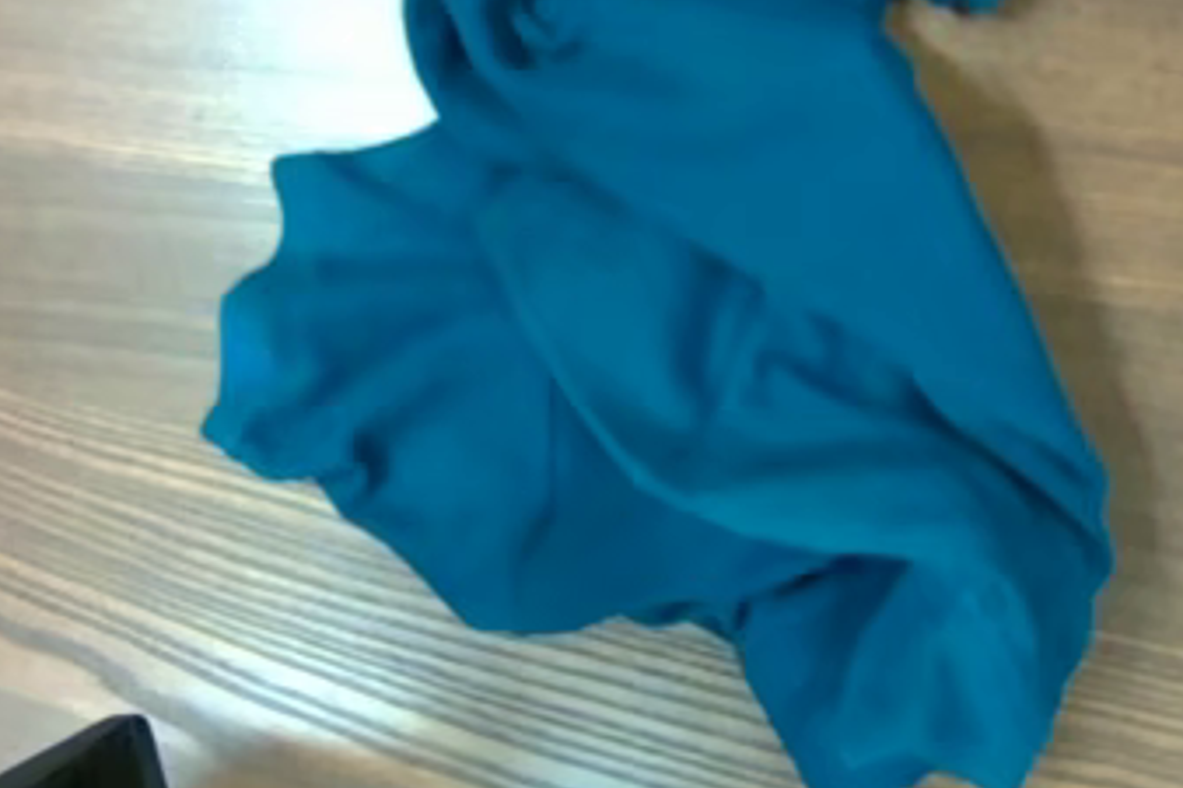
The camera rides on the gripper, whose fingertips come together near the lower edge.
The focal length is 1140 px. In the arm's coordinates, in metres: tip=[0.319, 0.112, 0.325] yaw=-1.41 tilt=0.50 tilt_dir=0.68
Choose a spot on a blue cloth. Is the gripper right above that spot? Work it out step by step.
Blue cloth: pixel (642, 362)
Going straight down, the gripper lands at: (967, 471)
Gap right in the picture ≈ -0.122 m
Gap up in the picture ≈ 0.035 m
Picture right, in the arm's axes = (cos(yaw), sin(yaw)) = (cos(-1.41), sin(-1.41)) = (0.160, -0.987)
Picture up, in the arm's axes = (-sin(yaw), cos(yaw)) = (0.987, 0.160)
Move = gap right * picture right + gap up * picture up = -0.122 * (0.160, -0.987) + 0.035 * (0.987, 0.160) = (0.015, 0.126) m
Target = tip + move = (0.319, 0.112) + (0.015, 0.126) = (0.334, 0.238) m
Distance to move = sqrt(0.015^2 + 0.126^2) = 0.127 m
Lined up (within 0.02 m)? 0.127 >= 0.02, so no
